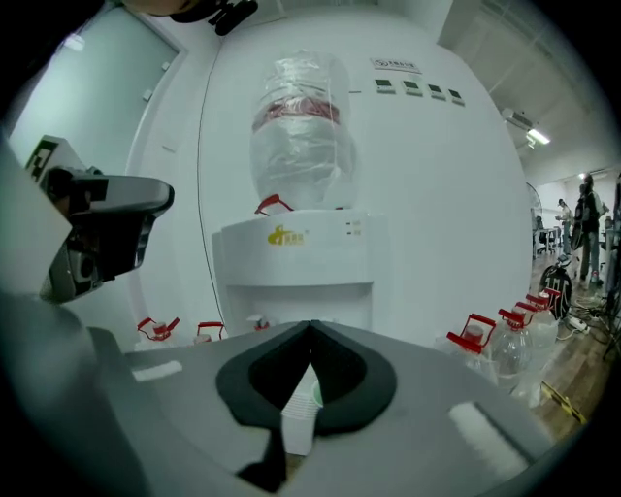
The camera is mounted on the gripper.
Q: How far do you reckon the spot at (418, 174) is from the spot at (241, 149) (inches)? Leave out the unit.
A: 28.2
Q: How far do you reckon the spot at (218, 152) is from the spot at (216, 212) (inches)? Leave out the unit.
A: 11.4
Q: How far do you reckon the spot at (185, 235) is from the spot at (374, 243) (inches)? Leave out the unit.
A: 32.8
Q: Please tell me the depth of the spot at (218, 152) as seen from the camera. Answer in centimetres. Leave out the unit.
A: 54.6
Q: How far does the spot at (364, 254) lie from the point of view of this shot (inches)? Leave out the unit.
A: 8.2
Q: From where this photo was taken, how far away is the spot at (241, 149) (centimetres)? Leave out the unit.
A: 52.5
